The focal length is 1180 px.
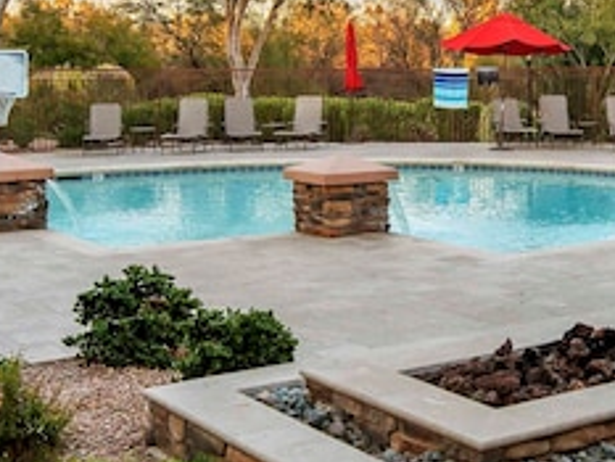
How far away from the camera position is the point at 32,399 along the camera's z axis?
4.78 metres

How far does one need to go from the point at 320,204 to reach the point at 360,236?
0.43m

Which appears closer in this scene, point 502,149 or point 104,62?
point 502,149

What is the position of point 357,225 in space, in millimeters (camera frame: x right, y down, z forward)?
(437, -47, 10308)

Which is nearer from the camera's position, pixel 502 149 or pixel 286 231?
pixel 286 231

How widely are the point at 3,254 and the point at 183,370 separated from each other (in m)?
4.90

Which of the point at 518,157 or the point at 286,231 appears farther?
the point at 518,157

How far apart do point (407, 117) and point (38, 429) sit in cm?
1781

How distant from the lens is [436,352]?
4.91 m

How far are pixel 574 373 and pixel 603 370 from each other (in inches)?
4.5

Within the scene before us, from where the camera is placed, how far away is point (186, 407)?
4.59 metres

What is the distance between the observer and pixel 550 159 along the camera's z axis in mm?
17270

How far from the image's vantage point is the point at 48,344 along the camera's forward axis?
6.73m

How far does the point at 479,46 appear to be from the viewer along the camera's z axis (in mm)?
18830

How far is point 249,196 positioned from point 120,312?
8997 millimetres

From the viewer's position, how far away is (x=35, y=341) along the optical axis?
6.81 m

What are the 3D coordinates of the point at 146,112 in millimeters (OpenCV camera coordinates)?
(-2818, -2142, 21822)

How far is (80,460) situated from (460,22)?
32524 millimetres

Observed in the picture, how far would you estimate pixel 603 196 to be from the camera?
14.4 meters

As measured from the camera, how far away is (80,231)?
12.9 metres

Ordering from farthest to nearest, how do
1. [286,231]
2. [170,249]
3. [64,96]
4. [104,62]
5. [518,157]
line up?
[104,62], [64,96], [518,157], [286,231], [170,249]

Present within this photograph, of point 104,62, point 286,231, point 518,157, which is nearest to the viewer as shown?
point 286,231

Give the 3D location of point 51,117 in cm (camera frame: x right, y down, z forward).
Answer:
(-431, -198, 2125)
